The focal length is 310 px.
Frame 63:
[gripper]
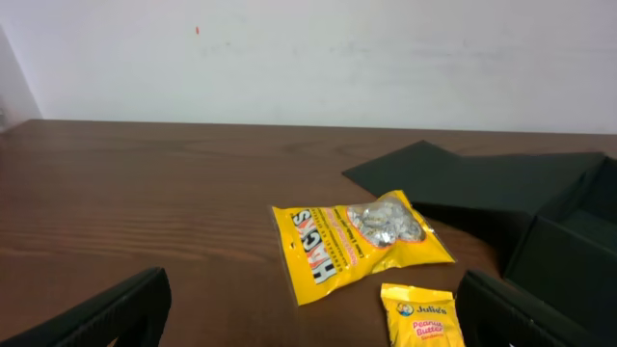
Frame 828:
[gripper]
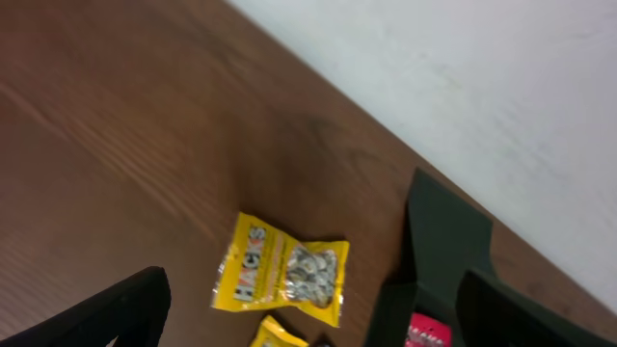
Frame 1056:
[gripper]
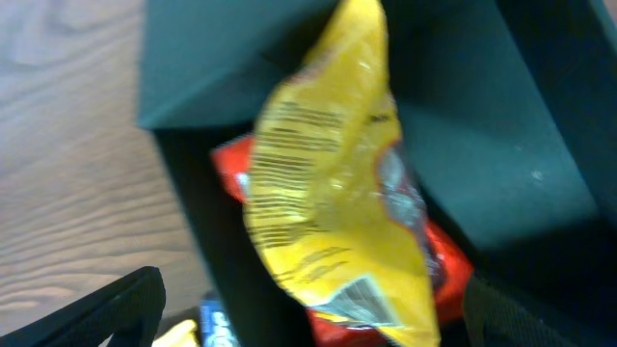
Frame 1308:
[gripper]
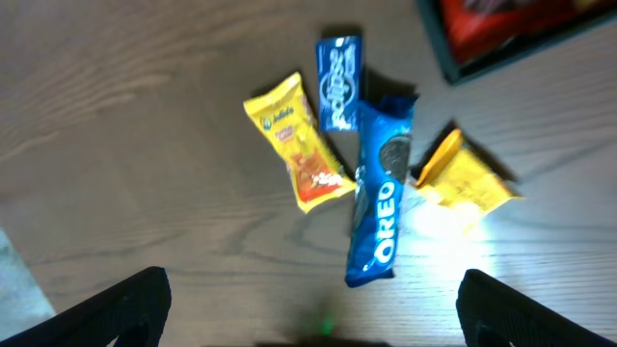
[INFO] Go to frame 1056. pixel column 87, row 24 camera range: 0.282 m
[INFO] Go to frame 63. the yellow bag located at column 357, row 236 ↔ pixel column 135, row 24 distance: 0.534 m
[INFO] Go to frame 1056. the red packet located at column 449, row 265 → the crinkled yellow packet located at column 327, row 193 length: 0.088 m
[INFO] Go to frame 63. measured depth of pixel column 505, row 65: 0.571 m
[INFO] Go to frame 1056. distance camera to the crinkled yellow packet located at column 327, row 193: 0.124 m
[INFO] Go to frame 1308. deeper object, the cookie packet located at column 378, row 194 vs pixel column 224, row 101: pixel column 224, row 101
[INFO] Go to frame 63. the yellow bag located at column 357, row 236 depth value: 0.305 m
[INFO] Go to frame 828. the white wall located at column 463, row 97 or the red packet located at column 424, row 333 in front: the red packet
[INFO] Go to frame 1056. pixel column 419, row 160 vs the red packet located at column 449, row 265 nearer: the red packet located at column 449, row 265
